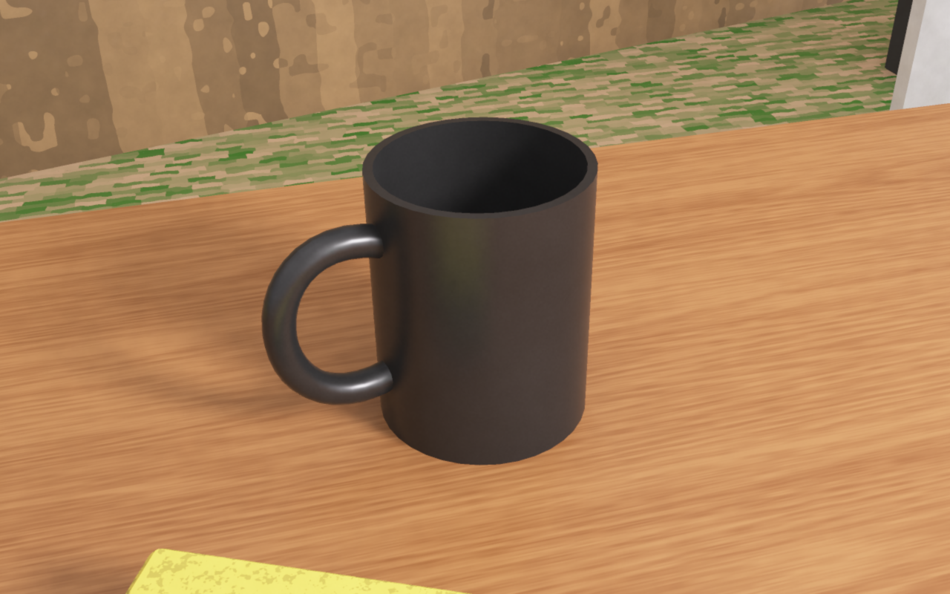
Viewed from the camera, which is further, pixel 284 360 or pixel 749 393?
pixel 749 393

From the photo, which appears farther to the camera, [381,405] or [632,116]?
[632,116]

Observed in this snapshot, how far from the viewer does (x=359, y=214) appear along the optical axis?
464 millimetres

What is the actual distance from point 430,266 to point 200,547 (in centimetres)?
10.4

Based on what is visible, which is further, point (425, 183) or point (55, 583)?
point (425, 183)

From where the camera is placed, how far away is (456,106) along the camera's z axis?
2.649 meters

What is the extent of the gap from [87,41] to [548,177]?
2199mm

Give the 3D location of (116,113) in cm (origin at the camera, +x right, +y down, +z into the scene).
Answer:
(-82.5, -42.1, 238.6)

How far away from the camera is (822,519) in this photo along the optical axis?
301 mm

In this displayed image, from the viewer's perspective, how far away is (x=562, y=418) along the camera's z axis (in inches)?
12.87

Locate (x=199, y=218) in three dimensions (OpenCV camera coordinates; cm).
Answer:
(-12.3, -3.5, 46.4)

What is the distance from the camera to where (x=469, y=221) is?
10.91 inches

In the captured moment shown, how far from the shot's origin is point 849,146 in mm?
518

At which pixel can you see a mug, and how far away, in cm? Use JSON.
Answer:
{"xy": [462, 289], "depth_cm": 28.9}

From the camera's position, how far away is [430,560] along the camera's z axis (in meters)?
0.290

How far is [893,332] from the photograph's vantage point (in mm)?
381

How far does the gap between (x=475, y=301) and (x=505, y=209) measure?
6.6 centimetres

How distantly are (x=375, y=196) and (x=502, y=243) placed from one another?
39mm
